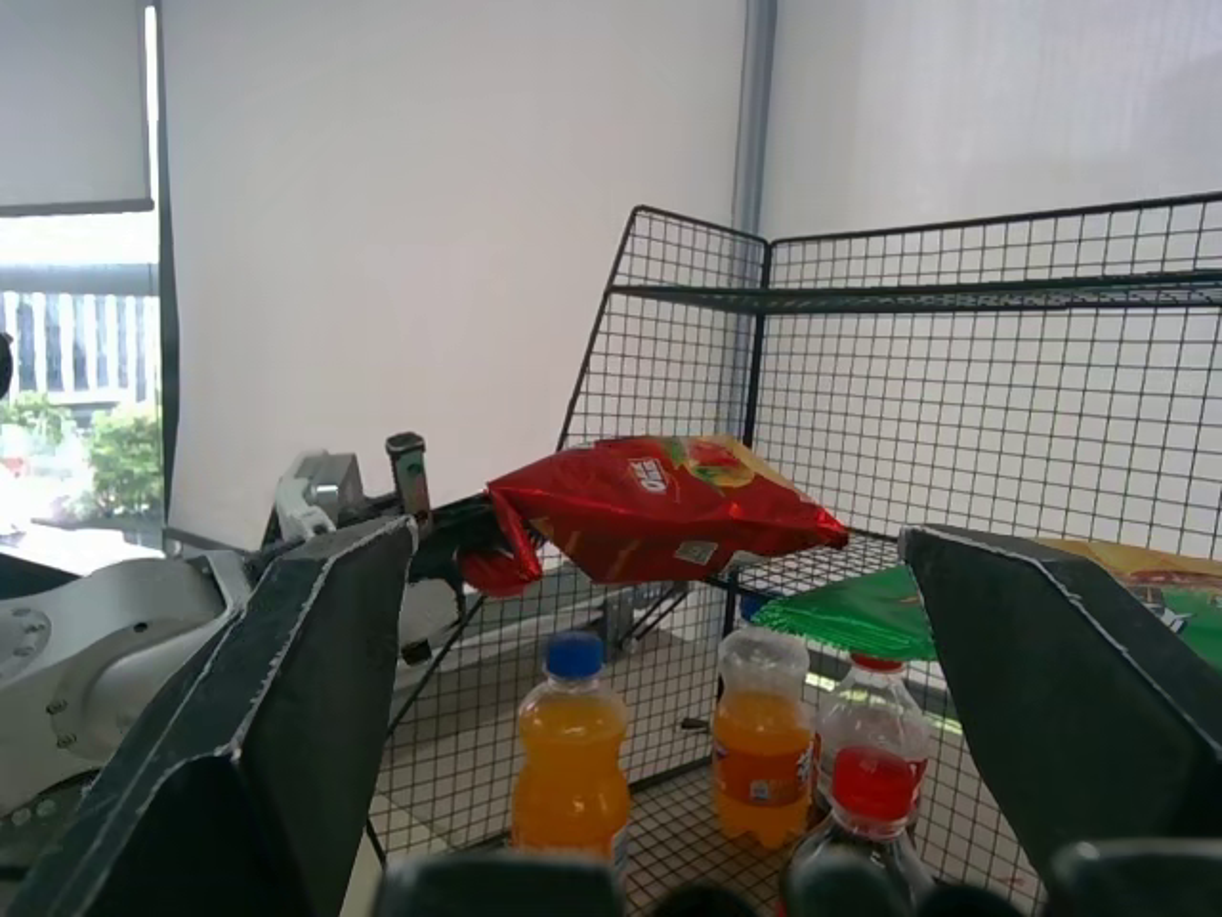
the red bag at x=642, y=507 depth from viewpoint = 31.1 centimeters
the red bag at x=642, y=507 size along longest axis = 13.2 centimeters
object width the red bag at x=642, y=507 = 6.6 centimeters
